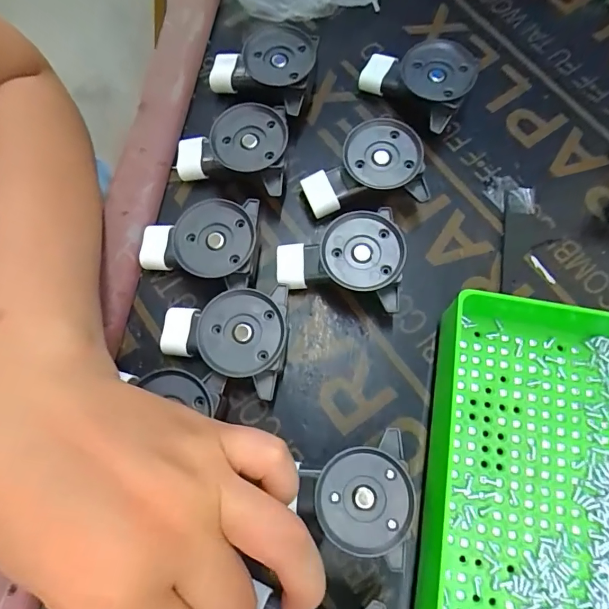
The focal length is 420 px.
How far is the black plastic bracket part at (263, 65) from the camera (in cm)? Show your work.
Endpoints: (215, 56), (314, 86)
Real span ≈ 6.4 cm
Span in pixels = √((314 − 215)² + (86 − 56)²) = 103 px
Depth = focal length × real span ÷ span in pixels = 420 × 6.4 ÷ 103 = 26.1 cm
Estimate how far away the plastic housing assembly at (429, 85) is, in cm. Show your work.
Endpoints: (372, 54), (460, 106)
Real span ≈ 6.3 cm
Span in pixels = √((460 − 372)² + (106 − 54)²) = 102 px
Depth = focal length × real span ÷ span in pixels = 420 × 6.3 ÷ 102 = 25.9 cm
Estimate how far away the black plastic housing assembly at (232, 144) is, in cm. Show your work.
Endpoints: (177, 149), (285, 149)
Real span ≈ 6.3 cm
Span in pixels = 285 − 177 = 108 px
Depth = focal length × real span ÷ span in pixels = 420 × 6.3 ÷ 108 = 24.5 cm
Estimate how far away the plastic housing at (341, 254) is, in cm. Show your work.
Endpoints: (275, 261), (406, 261)
Real span ≈ 7.0 cm
Span in pixels = 406 − 275 = 131 px
Depth = focal length × real span ÷ span in pixels = 420 × 7.0 ÷ 131 = 22.4 cm
